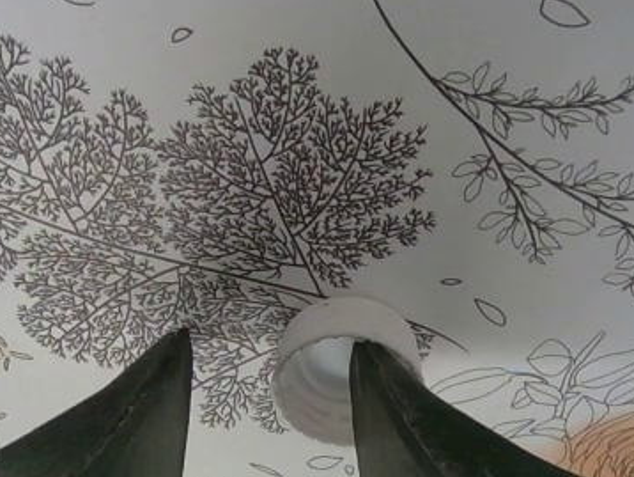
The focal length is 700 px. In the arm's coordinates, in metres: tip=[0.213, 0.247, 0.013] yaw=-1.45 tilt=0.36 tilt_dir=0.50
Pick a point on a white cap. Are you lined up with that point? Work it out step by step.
White cap: pixel (332, 355)
Going straight down, the gripper lands at: (272, 340)
Offset right in the picture ≈ 0.013 m
Offset up in the picture ≈ -0.003 m
Picture right, in the arm's axes = (cos(yaw), sin(yaw)) = (cos(-1.45), sin(-1.45)) = (0.121, -0.993)
Picture up, in the arm's axes = (-sin(yaw), cos(yaw)) = (0.993, 0.121)
Move = offset right × picture right + offset up × picture up = 0.013 × (0.121, -0.993) + (-0.003) × (0.993, 0.121) = (-0.001, -0.013) m
New position = tip + move = (0.213, 0.247) + (-0.001, -0.013) = (0.212, 0.234) m
Length of the move = √((-0.001)² + (-0.013)²) = 0.013 m
Lined up (within 0.02 m)? 0.013 < 0.02, so yes
